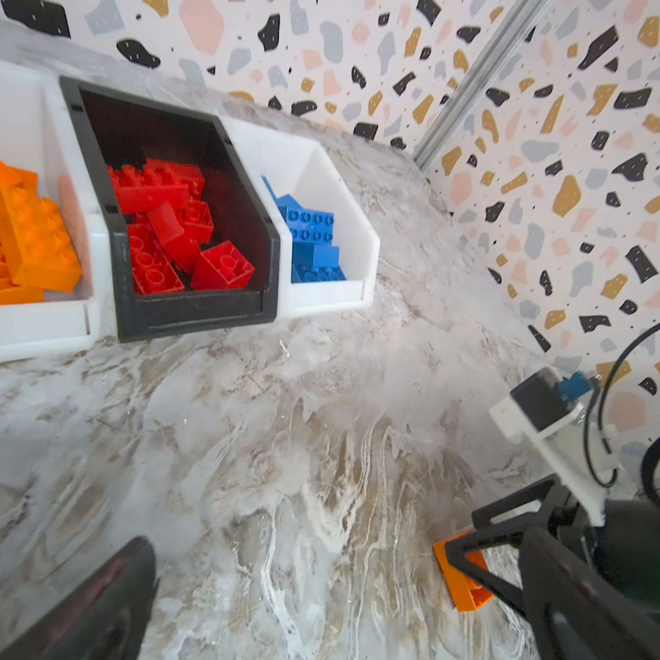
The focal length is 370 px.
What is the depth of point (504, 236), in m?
0.74
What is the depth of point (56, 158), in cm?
25.2
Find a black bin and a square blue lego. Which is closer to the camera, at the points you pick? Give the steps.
Black bin: at (128, 129), depth ≈ 30.3 cm
Square blue lego: at (315, 255), depth ≈ 34.9 cm
Depths: 30.3 < 34.9
Answer: black bin
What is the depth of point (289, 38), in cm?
53.1
